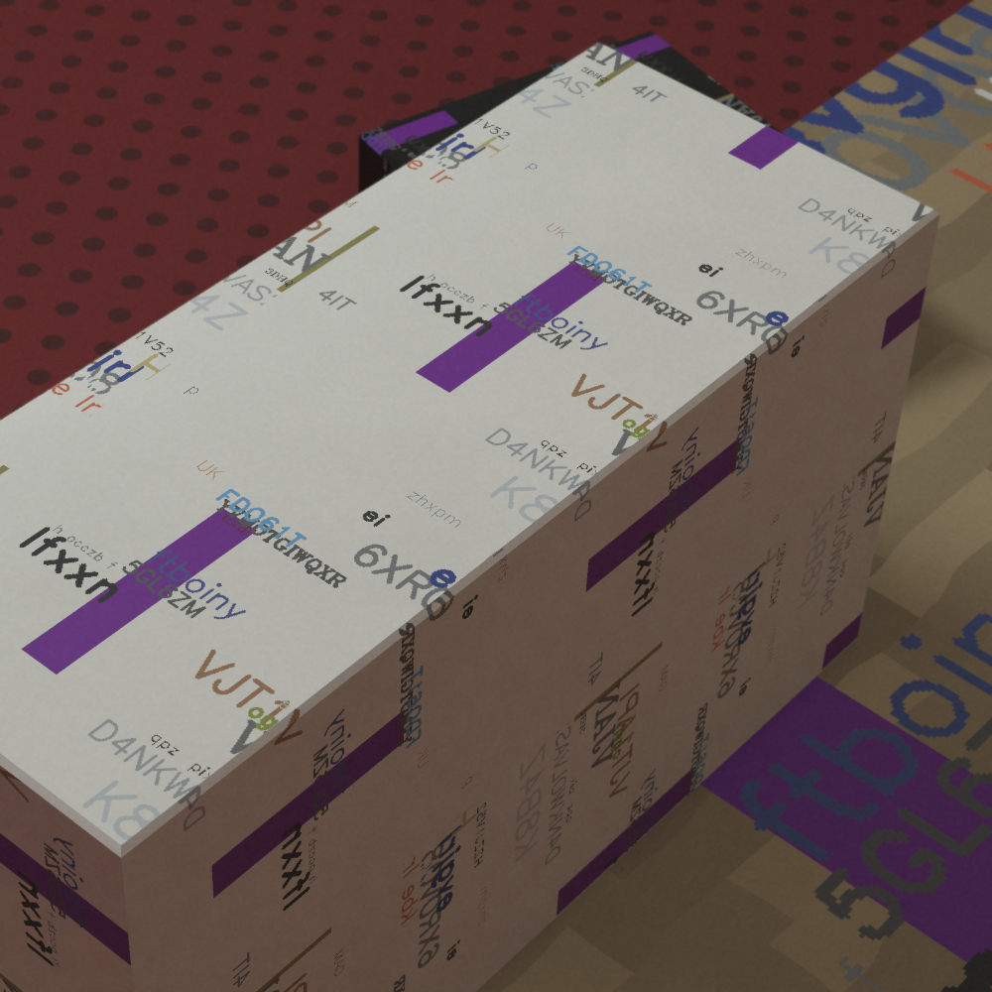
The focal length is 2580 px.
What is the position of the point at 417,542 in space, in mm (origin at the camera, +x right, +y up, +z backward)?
(-10, -6, -324)

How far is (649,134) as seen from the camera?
0.391 meters

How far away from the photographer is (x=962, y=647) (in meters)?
0.442

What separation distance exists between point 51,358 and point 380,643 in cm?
19.6

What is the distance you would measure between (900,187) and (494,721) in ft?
0.763

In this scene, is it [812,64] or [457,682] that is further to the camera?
[812,64]

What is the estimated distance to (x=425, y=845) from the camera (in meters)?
0.346

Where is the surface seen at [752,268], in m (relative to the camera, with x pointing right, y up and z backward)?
(0.036, 0.032, -0.368)

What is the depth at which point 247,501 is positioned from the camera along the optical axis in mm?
328

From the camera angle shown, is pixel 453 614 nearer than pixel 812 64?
Yes

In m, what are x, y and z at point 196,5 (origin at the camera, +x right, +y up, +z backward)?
(-0.067, 0.110, -0.581)

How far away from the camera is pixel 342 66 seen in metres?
0.565

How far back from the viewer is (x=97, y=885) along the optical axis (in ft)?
0.965

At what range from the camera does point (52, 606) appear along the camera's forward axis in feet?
1.027

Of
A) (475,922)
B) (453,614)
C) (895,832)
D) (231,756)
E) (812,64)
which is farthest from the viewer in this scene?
(812,64)

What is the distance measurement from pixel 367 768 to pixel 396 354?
0.197ft

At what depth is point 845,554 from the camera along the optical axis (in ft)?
1.371

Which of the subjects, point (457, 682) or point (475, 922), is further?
point (475, 922)

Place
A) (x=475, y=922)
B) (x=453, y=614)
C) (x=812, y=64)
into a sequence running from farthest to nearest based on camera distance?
(x=812, y=64)
(x=475, y=922)
(x=453, y=614)

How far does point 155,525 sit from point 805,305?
0.099 meters

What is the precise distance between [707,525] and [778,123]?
0.681ft

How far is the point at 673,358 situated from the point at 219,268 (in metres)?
0.179

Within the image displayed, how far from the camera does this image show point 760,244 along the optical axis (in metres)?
0.372
